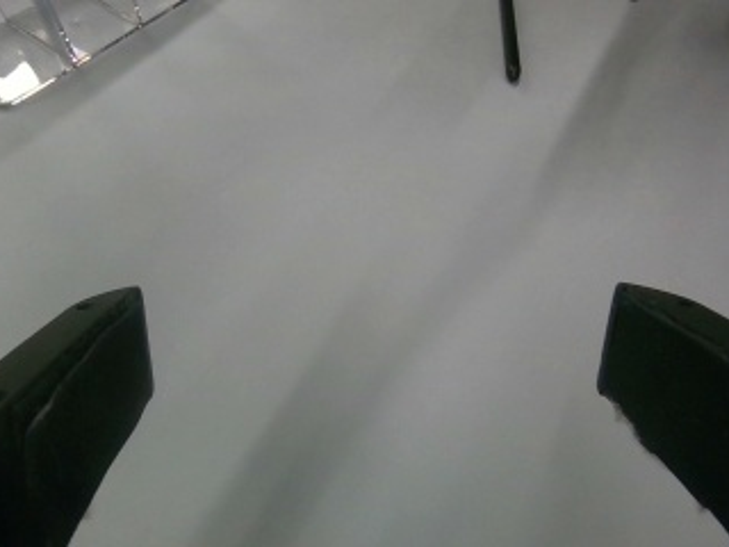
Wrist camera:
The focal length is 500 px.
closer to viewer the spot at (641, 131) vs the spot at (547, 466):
spot at (547, 466)
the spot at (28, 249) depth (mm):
181
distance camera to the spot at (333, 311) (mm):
182
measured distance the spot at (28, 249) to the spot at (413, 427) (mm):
159
